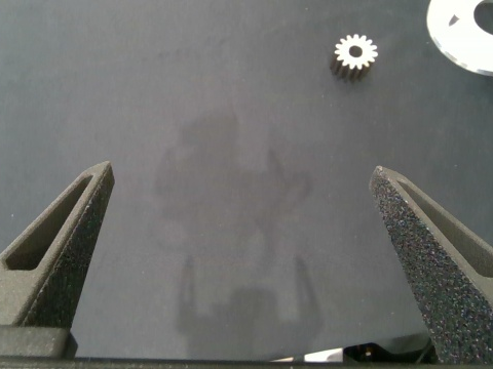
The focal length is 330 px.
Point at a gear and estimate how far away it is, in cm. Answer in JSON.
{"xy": [354, 54], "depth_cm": 35.8}
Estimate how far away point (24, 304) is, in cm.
6.8
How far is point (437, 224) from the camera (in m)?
0.10
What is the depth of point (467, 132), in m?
0.35
